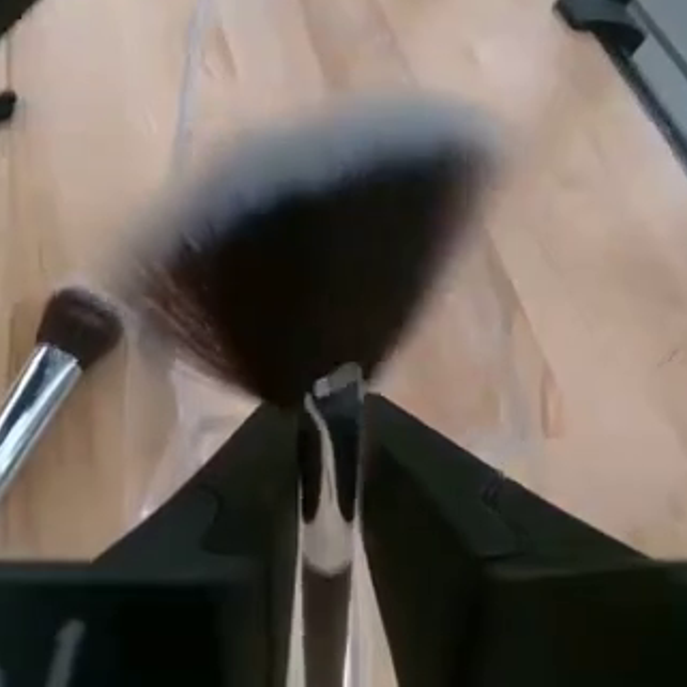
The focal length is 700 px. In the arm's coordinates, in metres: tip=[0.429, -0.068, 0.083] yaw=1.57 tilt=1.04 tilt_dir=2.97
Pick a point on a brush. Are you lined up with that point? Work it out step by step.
Brush: at (82, 326)
Where the gripper would land if lowered vertically: (211, 591)
Gap right in the picture ~ -0.044 m
Gap up in the picture ~ 0.064 m
Picture right, in the arm's axes = (cos(yaw), sin(yaw)) = (cos(1.57), sin(1.57)) = (0.001, 1.000)
Picture up, in the arm's axes = (-sin(yaw), cos(yaw)) = (-1.000, 0.001)
Move = gap right * picture right + gap up * picture up = -0.044 * (0.001, 1.000) + 0.064 * (-1.000, 0.001) = (-0.064, -0.044) m
Target = tip + move = (0.429, -0.068) + (-0.064, -0.044) = (0.365, -0.112) m
Length of the move = sqrt((-0.064)**2 + (-0.044)**2) = 0.078 m
Lined up (within 0.02 m)? 0.078 >= 0.02, so no
